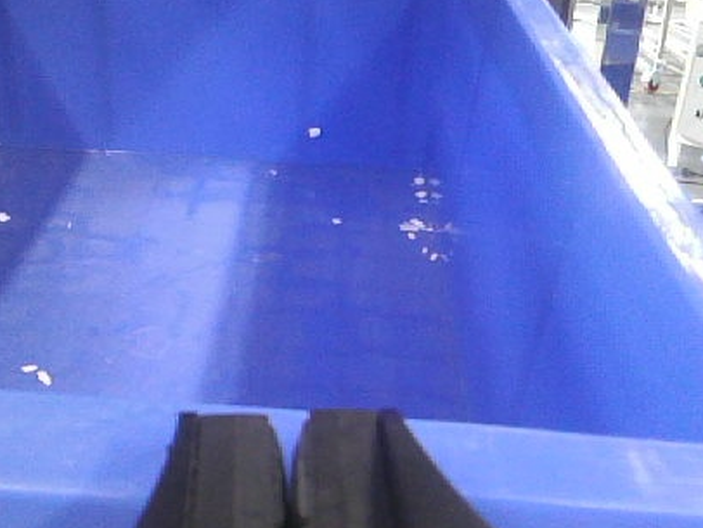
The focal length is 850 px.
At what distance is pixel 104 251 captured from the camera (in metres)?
0.49

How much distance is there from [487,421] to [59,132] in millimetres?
371

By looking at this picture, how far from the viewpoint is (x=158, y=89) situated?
0.57 meters

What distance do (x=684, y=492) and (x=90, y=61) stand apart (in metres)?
0.51

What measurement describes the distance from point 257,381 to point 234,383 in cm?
1.1

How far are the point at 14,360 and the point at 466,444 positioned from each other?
0.31 m

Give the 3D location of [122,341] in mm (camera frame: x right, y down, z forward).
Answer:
(-114, 39, 421)

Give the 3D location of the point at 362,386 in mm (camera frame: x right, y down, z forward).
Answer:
(5, 59, 411)

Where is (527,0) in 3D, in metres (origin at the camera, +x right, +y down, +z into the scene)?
(0.077, -0.116, 0.382)

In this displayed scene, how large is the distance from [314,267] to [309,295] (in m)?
0.03

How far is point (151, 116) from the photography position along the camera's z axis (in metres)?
0.58

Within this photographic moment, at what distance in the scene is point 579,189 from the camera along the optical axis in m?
0.28

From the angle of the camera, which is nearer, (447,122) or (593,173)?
(593,173)

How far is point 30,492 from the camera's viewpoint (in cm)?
13.6

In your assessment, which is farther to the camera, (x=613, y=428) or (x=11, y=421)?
(x=613, y=428)

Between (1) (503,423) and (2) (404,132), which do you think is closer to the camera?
(1) (503,423)

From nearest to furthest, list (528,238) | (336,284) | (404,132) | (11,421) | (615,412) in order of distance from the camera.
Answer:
(11,421)
(615,412)
(528,238)
(336,284)
(404,132)

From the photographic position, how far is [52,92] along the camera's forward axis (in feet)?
1.87

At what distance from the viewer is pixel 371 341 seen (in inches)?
17.34

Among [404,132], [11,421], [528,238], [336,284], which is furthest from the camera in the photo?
[404,132]

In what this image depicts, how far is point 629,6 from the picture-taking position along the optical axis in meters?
0.92

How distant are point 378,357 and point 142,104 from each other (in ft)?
0.88

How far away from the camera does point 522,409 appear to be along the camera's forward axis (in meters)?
0.33
